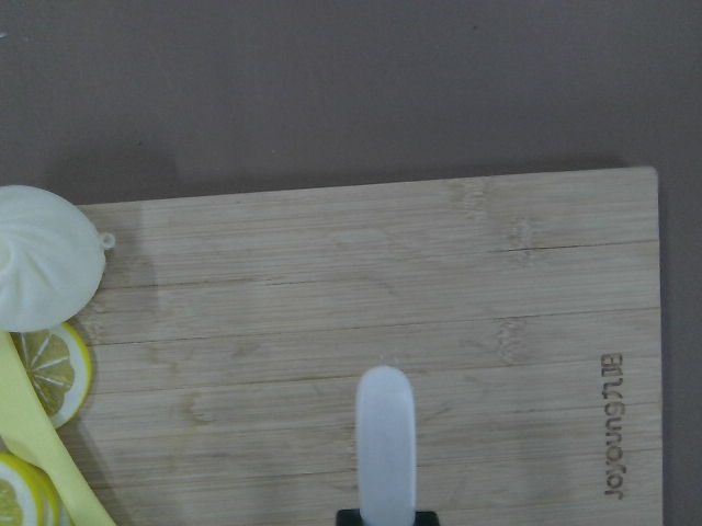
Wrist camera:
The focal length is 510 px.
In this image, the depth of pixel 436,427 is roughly 23.9 centimetres.
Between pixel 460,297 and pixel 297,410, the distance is 9.1 centimetres.
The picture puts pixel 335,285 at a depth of 23.2 centimetres.
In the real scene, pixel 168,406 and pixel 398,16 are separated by 20.9 centimetres, point to point.
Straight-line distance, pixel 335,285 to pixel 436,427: 8.2 centimetres.
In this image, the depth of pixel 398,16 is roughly 23.6 centimetres.
